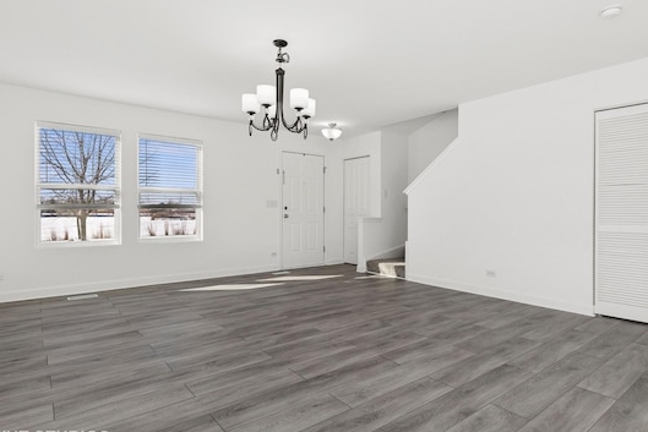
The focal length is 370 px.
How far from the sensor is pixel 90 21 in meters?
3.00

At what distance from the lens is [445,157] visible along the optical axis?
5.50 meters

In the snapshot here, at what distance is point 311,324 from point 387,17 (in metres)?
2.88

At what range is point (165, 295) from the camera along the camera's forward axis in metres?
5.03

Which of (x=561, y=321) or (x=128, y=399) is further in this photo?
(x=561, y=321)

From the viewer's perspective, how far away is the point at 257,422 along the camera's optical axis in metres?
2.06

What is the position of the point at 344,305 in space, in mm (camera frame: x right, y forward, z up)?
(251, 4546, -1078)

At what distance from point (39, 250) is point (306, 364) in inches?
164

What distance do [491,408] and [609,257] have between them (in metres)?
2.84

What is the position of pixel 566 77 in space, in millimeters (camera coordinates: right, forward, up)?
(2799, 4210, 1602)

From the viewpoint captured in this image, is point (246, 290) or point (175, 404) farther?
point (246, 290)

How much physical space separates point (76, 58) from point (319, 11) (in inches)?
105

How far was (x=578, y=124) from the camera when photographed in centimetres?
413

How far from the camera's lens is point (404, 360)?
2886 mm

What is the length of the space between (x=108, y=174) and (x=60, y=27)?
262 cm

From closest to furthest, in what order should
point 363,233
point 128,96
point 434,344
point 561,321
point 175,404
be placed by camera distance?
point 175,404 → point 434,344 → point 561,321 → point 128,96 → point 363,233

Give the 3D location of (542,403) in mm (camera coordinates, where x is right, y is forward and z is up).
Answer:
(1309, 2264, -1122)

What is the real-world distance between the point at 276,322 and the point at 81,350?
5.51ft

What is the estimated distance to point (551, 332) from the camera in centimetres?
354

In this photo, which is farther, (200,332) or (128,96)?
(128,96)

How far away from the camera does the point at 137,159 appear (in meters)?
5.59

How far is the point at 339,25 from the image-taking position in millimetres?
3041

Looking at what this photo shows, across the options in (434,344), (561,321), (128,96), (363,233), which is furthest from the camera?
(363,233)
